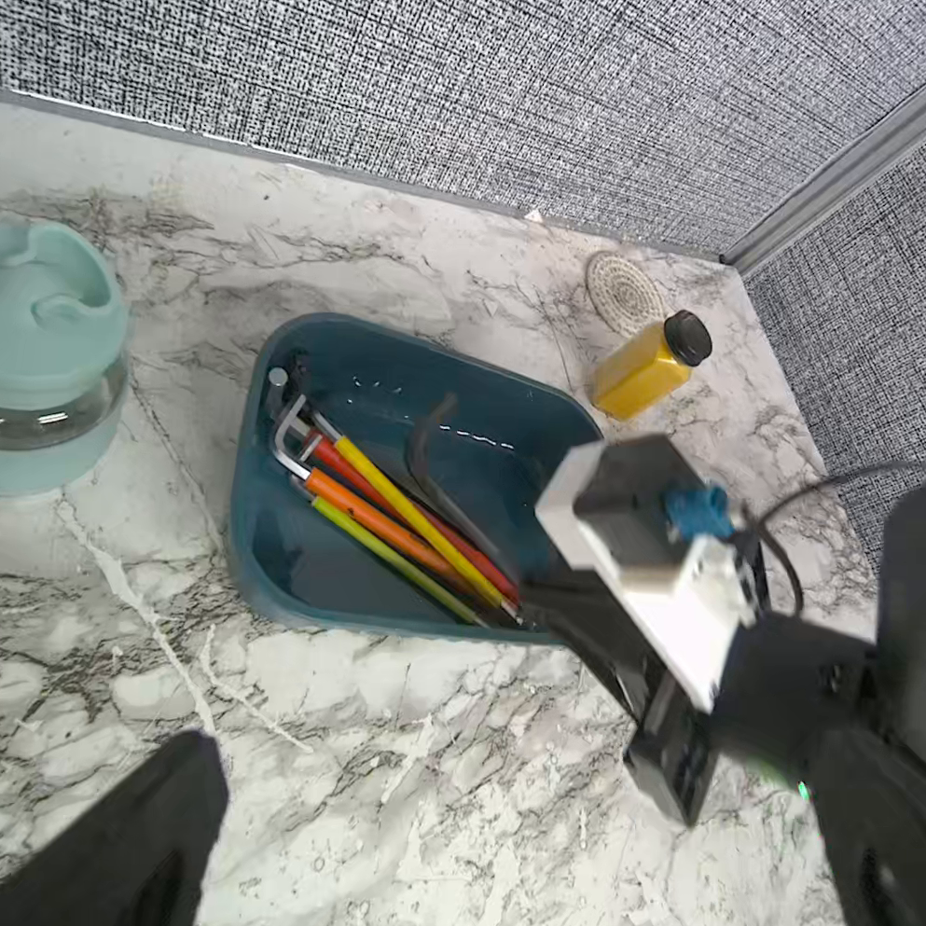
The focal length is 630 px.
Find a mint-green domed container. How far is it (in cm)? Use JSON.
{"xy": [6, 356], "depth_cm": 22.0}
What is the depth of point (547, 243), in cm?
62.1
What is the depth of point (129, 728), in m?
0.277
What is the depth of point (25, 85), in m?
0.392
